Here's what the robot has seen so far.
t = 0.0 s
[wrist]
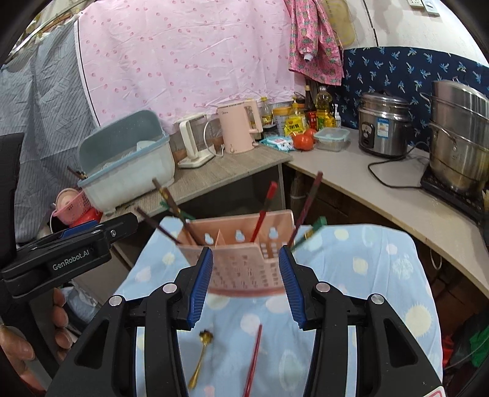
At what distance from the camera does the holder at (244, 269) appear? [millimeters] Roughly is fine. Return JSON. {"estimate_mm": 286}
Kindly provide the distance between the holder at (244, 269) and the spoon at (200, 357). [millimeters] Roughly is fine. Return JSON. {"estimate_mm": 183}
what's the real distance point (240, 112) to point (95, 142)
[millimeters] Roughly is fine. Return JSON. {"estimate_mm": 644}
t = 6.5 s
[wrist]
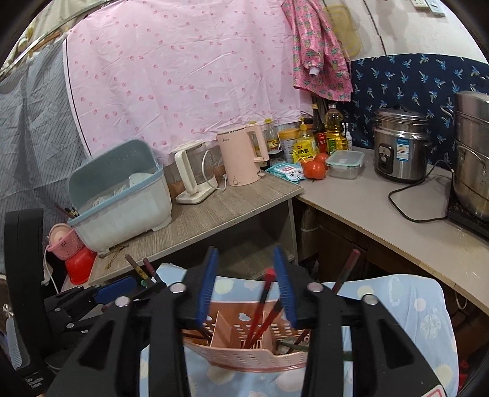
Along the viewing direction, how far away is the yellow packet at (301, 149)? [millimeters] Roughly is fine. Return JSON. {"estimate_mm": 800}
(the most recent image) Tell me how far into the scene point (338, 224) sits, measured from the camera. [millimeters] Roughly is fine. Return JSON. {"estimate_mm": 672}
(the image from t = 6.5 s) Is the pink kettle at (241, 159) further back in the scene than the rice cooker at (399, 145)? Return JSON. {"estimate": true}
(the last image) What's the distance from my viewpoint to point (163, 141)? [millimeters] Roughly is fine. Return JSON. {"estimate_mm": 702}
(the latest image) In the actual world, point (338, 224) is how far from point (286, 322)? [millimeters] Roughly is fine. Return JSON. {"estimate_mm": 547}
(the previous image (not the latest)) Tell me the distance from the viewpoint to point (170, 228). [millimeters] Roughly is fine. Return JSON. {"estimate_mm": 543}
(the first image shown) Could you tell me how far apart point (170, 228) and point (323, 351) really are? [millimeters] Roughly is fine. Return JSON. {"estimate_mm": 560}
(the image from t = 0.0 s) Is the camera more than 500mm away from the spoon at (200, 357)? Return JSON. {"estimate": false}
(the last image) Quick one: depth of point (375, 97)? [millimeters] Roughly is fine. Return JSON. {"estimate_mm": 664}
